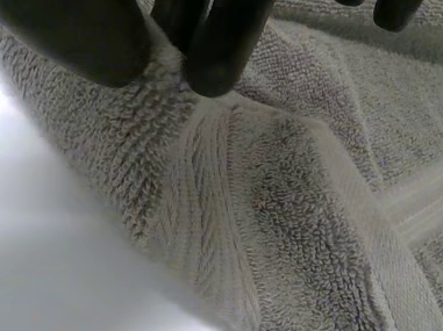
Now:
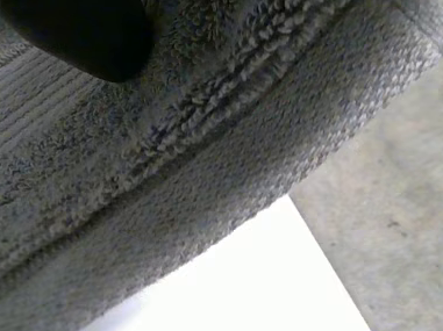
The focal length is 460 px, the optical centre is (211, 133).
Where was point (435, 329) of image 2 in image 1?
out of view
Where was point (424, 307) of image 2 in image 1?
out of view
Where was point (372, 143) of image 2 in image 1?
out of view
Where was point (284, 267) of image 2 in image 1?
out of view
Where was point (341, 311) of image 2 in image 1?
out of view
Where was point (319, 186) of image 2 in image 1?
out of view
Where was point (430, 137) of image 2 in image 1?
out of view
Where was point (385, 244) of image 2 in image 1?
out of view
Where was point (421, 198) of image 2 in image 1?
out of view
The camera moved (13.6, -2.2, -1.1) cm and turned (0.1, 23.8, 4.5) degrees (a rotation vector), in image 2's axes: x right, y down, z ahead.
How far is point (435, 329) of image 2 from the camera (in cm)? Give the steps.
Match in image 1: out of view, so can't triangulate
Depth by eye ≈ 58.0 cm
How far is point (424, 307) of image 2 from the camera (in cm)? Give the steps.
Match in image 1: out of view, so can't triangulate
Depth by eye ≈ 58.6 cm
